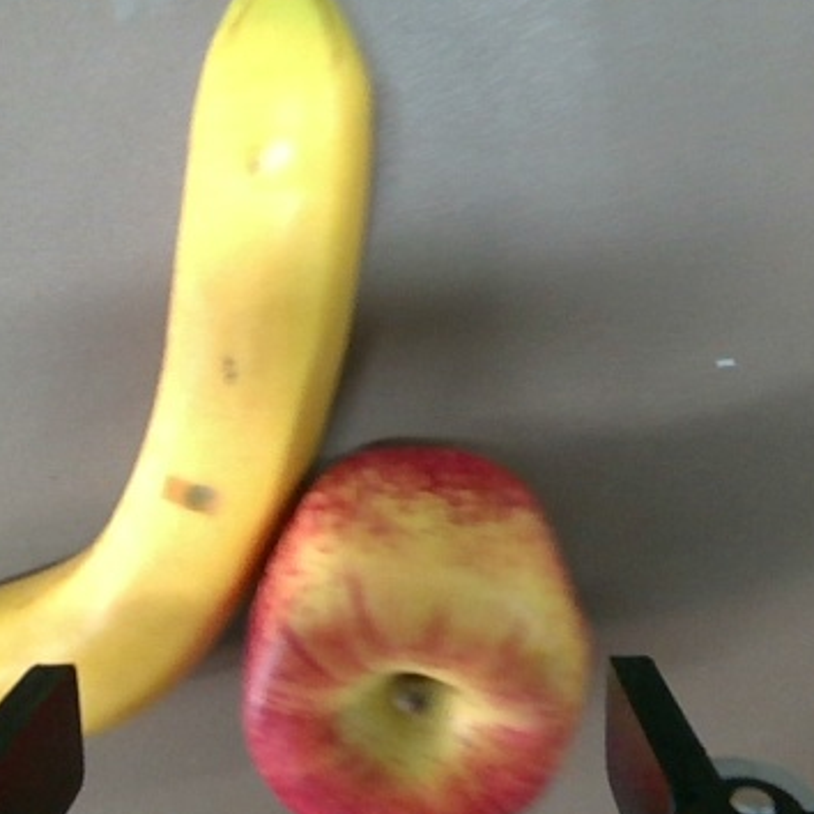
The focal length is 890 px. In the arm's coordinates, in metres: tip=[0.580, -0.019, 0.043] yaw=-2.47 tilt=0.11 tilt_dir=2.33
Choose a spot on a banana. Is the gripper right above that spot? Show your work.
Banana: pixel (214, 403)
Going straight down, the gripper lands at: (348, 680)
Error right in the picture ≈ -0.025 m
Error up in the picture ≈ 0.048 m
Picture right, in the arm's axes = (cos(yaw), sin(yaw)) = (cos(-2.47), sin(-2.47)) = (-0.783, -0.622)
Picture up, in the arm's axes = (-sin(yaw), cos(yaw)) = (0.622, -0.783)
Move = error right × picture right + error up × picture up = -0.025 × (-0.783, -0.622) + 0.048 × (0.622, -0.783) = (0.049, -0.022) m
Target = tip + move = (0.580, -0.019) + (0.049, -0.022) = (0.629, -0.041) m
Length of the move = √(0.049² + (-0.022)²) = 0.054 m
Lined up (within 0.02 m)? 0.054 ≥ 0.02, so no
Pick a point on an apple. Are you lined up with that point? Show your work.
Apple: pixel (415, 644)
Going straight down, the gripper lands at: (348, 680)
Error right in the picture ≈ 0.012 m
Error up in the picture ≈ 0.012 m
Picture right, in the arm's axes = (cos(yaw), sin(yaw)) = (cos(-2.47), sin(-2.47)) = (-0.783, -0.622)
Picture up, in the arm's axes = (-sin(yaw), cos(yaw)) = (0.622, -0.783)
Move = error right × picture right + error up × picture up = 0.012 × (-0.783, -0.622) + 0.012 × (0.622, -0.783) = (-0.002, -0.017) m
Target = tip + move = (0.580, -0.019) + (-0.002, -0.017) = (0.578, -0.036) m
Length of the move = √((-0.002)² + (-0.017)²) = 0.017 m
Lined up (within 0.02 m)? 0.017 < 0.02, so yes
